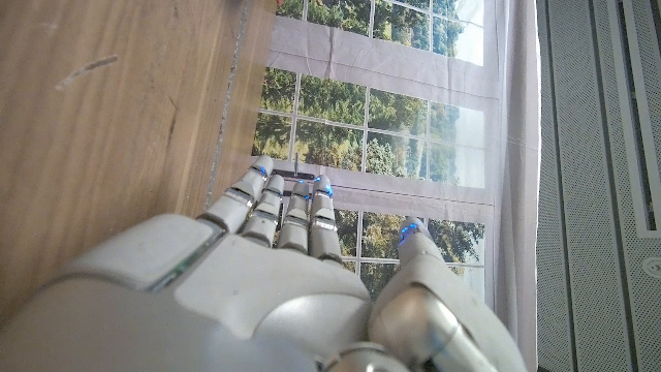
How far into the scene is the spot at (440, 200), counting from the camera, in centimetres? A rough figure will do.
about 67cm
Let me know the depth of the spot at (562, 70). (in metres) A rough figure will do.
about 1.27m
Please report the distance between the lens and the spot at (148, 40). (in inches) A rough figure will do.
about 5in
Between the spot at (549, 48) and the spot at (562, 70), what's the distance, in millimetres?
about 179mm
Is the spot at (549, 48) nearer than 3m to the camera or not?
yes
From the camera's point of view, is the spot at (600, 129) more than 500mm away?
yes
